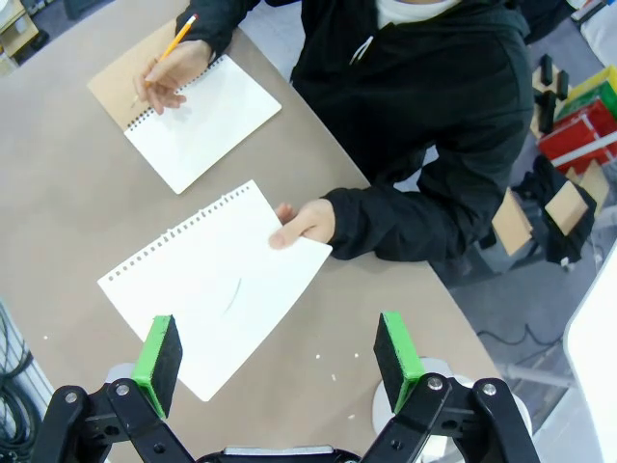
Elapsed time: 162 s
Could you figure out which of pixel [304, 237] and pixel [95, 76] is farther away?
pixel [95, 76]

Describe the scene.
A person in a dark hooded top sits at a tan table, holding a pencil over a spiral pad and a loose white sheet in the other hand. Black gripper jaws with green pads reach in from the bottom of the view. Boxes and other items are on the floor in the background.

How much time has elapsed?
162 seconds have elapsed.

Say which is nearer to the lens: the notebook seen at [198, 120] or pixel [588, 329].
the notebook seen at [198, 120]

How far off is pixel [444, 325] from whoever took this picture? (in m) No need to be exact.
0.52 m

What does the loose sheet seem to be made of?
Paper

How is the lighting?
Bright and fairly even

